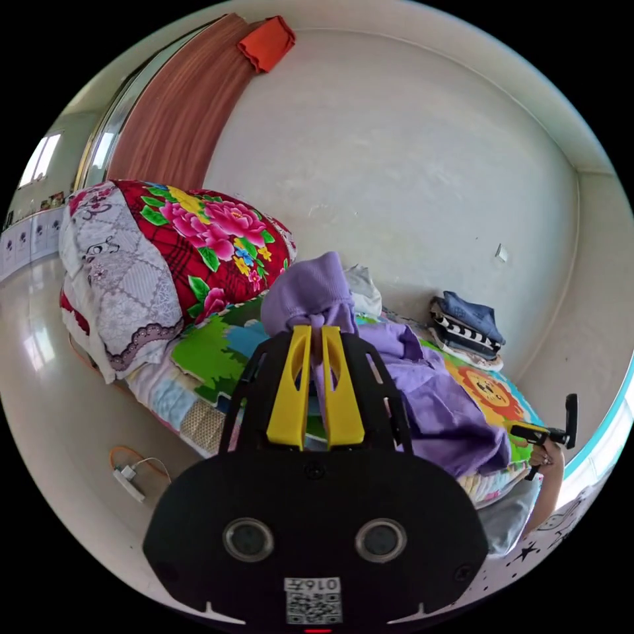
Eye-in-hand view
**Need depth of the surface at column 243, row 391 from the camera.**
roughly 3.0 inches

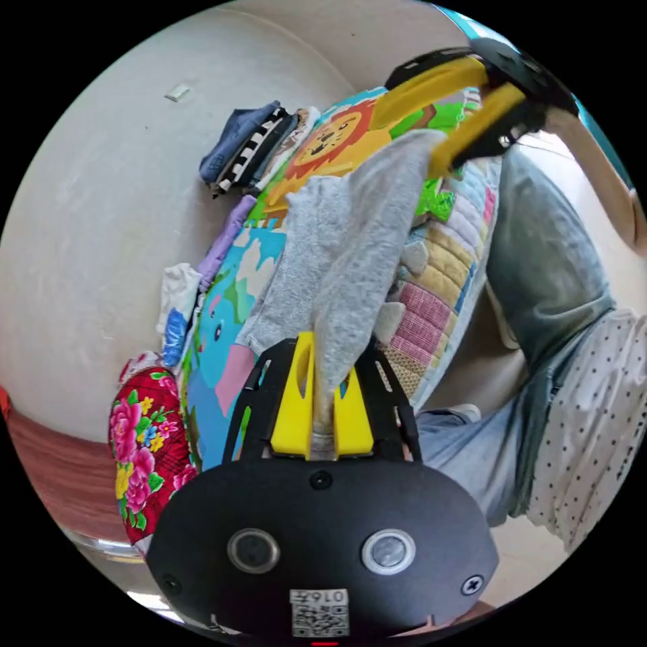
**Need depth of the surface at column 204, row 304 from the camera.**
roughly 28.3 inches

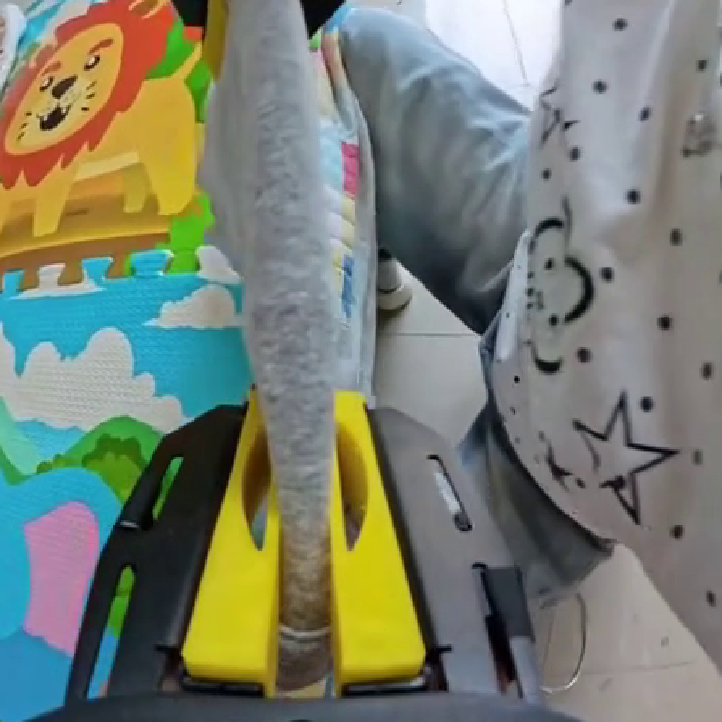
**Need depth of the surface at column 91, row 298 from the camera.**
roughly 19.1 inches

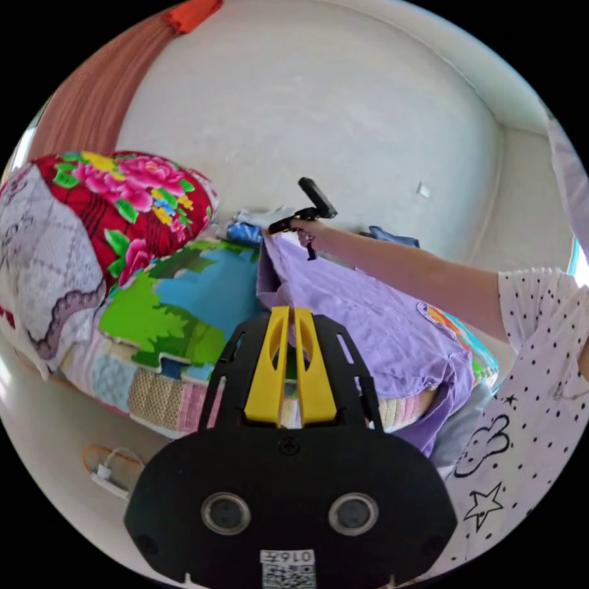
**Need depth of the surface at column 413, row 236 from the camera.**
roughly 54.9 inches

